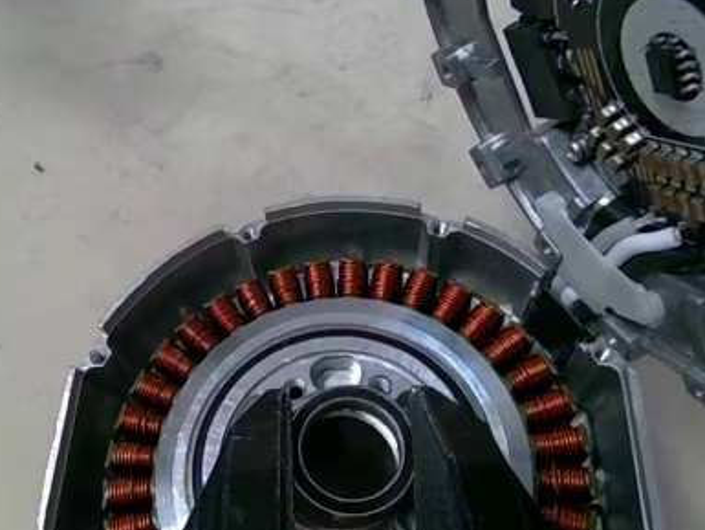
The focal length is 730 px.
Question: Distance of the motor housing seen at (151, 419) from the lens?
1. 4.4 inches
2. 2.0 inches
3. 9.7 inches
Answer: 1.

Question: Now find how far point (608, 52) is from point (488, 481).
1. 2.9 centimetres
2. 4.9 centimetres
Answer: 2.

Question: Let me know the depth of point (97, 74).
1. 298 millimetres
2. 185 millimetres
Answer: 2.

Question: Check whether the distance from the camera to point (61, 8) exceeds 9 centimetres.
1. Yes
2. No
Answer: 1.

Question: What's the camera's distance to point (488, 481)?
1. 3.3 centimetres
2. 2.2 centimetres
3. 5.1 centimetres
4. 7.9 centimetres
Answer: 4.

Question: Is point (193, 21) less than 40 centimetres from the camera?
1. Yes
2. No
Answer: 1.

